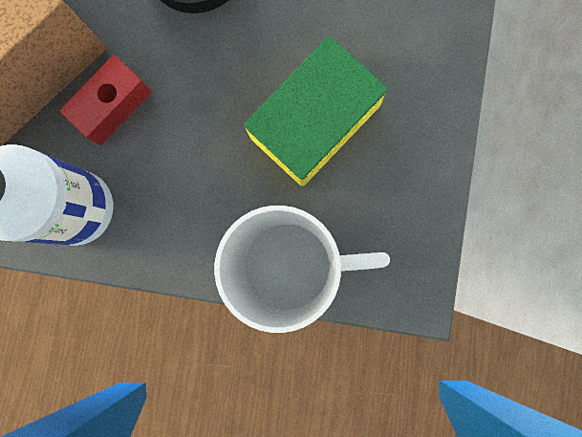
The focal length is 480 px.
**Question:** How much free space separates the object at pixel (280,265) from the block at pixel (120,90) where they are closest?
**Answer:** About 151 mm

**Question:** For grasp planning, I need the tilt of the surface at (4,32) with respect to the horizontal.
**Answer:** About 0 degrees

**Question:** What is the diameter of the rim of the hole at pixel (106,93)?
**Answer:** About 16 mm

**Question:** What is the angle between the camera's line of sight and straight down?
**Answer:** About 6 degrees

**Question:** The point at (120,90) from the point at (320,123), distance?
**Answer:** About 165 mm

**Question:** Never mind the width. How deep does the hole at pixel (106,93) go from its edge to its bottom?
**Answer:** About 18 mm

